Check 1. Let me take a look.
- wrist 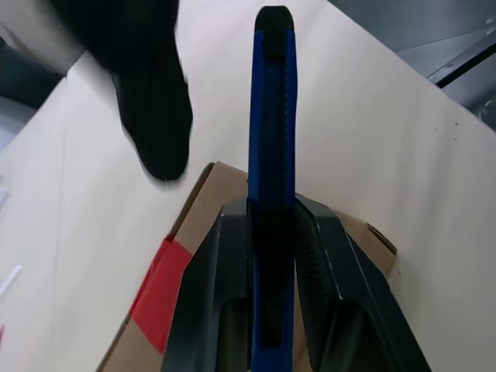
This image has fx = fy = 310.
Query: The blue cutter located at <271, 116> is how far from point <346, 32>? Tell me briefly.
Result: 21.8 centimetres or so.
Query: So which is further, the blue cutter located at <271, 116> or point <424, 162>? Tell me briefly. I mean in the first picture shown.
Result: That would be point <424, 162>.
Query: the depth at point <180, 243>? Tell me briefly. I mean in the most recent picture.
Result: It's roughly 16.0 centimetres from the lens.
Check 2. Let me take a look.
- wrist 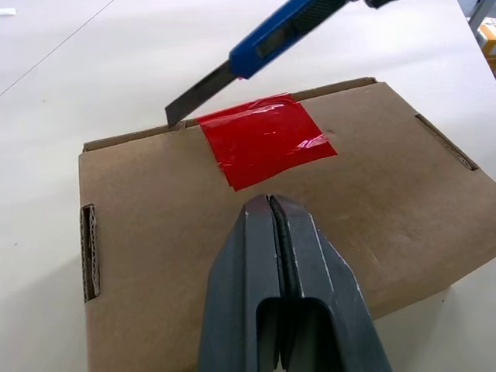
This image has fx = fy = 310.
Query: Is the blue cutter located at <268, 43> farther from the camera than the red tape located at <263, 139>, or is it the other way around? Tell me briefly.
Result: The red tape is the more distant one.
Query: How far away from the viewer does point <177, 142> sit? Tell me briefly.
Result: Close to 13.4 centimetres.
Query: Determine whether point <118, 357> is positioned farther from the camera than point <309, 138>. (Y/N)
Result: N
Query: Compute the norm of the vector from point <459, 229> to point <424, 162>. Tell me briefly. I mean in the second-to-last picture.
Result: Looks like 4.4 centimetres.
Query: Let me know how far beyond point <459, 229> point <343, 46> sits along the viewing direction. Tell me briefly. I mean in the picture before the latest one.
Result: About 10.8 centimetres further away.
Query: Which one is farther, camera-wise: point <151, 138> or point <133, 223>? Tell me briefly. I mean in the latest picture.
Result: point <151, 138>
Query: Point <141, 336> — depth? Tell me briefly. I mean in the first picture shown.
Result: The camera is 15.8 centimetres from point <141, 336>.
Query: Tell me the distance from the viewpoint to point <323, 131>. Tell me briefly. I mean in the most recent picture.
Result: Maybe 13.5 centimetres.
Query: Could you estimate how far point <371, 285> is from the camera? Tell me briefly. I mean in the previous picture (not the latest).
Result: 6.1 centimetres or so.
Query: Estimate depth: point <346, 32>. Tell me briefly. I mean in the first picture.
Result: Maybe 26.5 centimetres.
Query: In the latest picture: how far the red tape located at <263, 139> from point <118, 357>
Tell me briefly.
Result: ~9.4 centimetres
